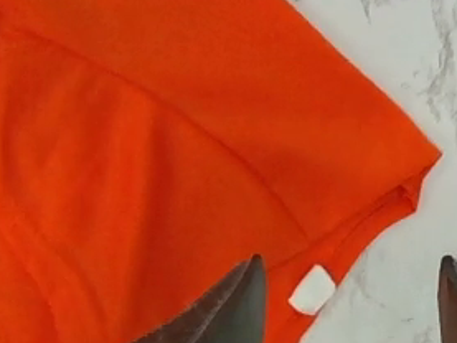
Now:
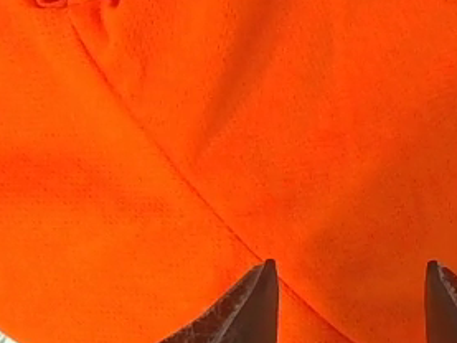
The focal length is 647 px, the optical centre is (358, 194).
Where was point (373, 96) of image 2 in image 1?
[133, 119]
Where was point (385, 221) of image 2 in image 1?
[136, 196]
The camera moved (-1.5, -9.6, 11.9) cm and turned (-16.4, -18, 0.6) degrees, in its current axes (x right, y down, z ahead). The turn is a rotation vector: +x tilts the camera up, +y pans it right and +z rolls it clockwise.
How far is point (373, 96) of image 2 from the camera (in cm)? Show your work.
In image 1: (133, 119)
Lens distortion: small
Without the rotation = (133, 119) rotated by (16.4, 18, -0.6) degrees = (336, -70)
Shift in y = -70 − 96 = -166 px
Pixels from centre = -70 − 194 = -264 px
Depth = (focal length × move down − pixels from centre × move ahead) / shift = (647 × (-9.6) − (-264) × 11.9) / (-166) = (-6211.2 − (-3141.6)) / (-166) = -3069.6 / (-166) = 18.5 cm
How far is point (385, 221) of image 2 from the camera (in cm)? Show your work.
In image 1: (136, 196)
Lens distortion: small
Without the rotation = (136, 196) rotated by (16.4, 18, -0.6) degrees = (343, 11)
Shift in y = 11 − 221 = -210 px
Pixels from centre = 11 − 194 = -183 px
Depth = (focal length × move down − pixels from centre × move ahead) / shift = (647 × (-9.6) − (-183) × 11.9) / (-210) = (-6211.2 − (-2177.7)) / (-210) = -4033.5 / (-210) = 19.2 cm
